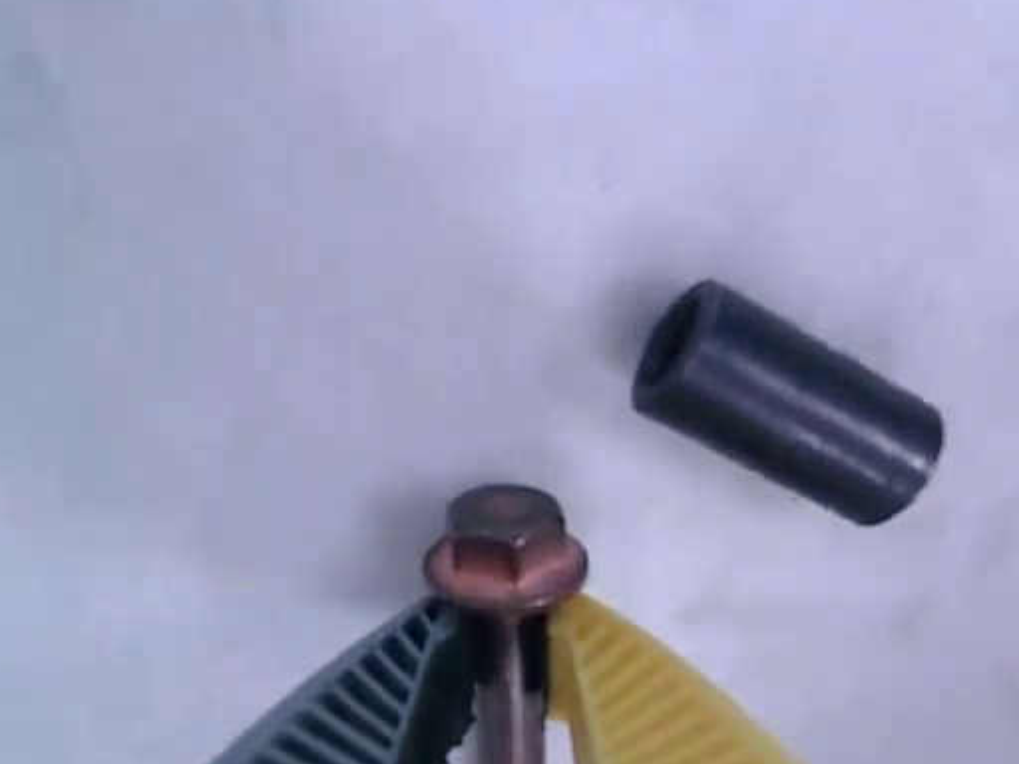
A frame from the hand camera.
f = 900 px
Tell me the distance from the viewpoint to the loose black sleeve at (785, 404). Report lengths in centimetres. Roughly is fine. It's about 11 cm away.
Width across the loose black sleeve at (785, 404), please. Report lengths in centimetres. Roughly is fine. 2 cm wide.
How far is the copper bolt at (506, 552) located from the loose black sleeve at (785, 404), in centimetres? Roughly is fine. 4 cm or so.
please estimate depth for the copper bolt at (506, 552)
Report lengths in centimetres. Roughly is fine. Close to 11 cm.
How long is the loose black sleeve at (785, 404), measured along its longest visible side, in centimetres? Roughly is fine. About 4 cm, I think.
